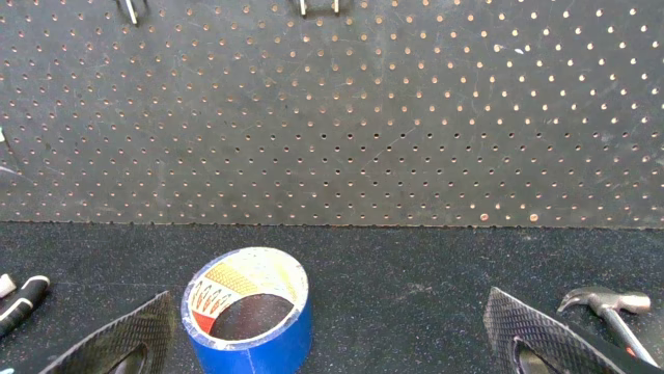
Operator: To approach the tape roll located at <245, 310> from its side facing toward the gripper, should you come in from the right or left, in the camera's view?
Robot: right
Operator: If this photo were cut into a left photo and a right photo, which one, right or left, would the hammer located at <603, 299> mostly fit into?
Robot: right
